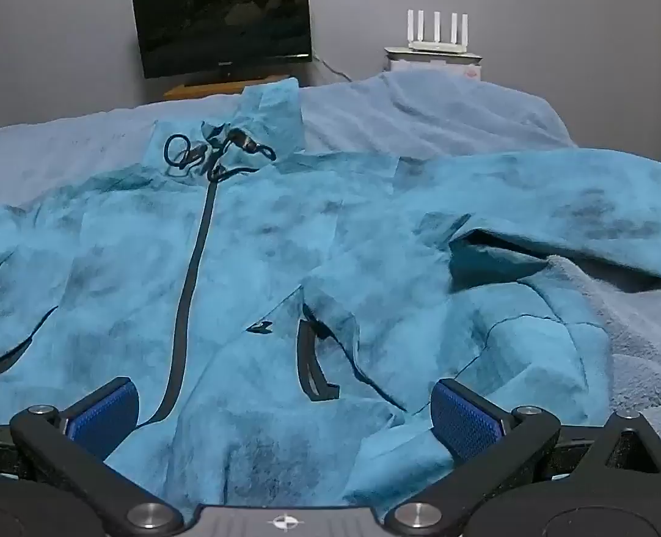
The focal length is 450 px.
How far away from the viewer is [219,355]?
354 mm

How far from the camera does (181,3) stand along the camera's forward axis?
5.373 feet

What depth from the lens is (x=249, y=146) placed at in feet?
2.430

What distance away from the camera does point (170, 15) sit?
1665mm

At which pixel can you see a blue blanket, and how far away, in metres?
[660,348], 0.247 metres

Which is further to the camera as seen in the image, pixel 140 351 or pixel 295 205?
pixel 295 205

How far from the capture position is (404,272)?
0.475 m

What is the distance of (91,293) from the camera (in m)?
0.484

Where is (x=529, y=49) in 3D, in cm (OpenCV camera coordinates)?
(96.2, -102.0, 182.1)

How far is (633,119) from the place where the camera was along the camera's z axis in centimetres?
194.6

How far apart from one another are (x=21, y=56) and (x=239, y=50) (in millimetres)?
1306

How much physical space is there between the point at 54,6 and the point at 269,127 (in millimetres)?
1985

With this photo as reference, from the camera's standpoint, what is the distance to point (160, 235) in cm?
58.5

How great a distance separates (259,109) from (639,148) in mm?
2259

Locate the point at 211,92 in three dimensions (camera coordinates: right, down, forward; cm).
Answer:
(-49.2, -75.2, 178.8)

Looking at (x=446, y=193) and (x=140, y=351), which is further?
(x=446, y=193)

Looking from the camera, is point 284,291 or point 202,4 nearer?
point 284,291

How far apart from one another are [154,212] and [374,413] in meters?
0.481
